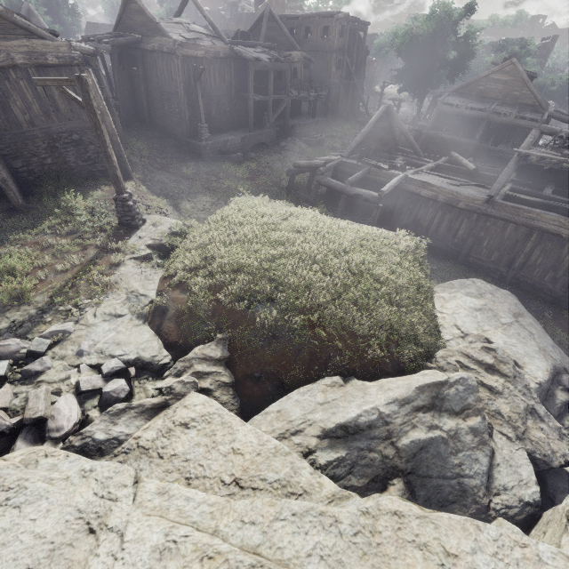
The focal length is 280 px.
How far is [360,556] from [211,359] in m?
4.78

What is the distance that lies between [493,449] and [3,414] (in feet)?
34.1

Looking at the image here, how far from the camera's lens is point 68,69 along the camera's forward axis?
491 inches

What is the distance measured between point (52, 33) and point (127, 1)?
502 inches

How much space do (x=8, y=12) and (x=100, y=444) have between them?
15757 mm

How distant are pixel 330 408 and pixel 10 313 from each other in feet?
27.7

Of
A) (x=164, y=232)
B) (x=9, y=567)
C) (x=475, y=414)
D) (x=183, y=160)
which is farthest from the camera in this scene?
(x=183, y=160)

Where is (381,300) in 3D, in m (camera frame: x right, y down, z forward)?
(2.90, 0.49, 8.48)

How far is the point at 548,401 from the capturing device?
9.23 metres

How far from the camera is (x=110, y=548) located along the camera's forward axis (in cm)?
386

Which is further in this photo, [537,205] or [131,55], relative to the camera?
[131,55]

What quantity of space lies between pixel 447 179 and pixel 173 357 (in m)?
18.5

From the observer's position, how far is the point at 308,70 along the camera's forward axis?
108ft

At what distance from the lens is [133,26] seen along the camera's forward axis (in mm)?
21531

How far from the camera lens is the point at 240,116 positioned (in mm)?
26062

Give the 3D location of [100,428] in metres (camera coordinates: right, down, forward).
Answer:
(-3.55, 2.78, 5.48)

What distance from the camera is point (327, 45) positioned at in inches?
1207

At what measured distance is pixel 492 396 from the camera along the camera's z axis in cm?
760

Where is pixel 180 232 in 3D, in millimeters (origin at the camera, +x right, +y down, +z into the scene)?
(-4154, -2068, 11312)

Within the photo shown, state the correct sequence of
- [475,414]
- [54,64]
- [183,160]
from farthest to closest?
[183,160]
[54,64]
[475,414]

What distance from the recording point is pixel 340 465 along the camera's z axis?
562cm

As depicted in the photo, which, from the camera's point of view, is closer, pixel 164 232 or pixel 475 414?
pixel 475 414

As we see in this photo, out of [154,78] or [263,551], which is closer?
[263,551]
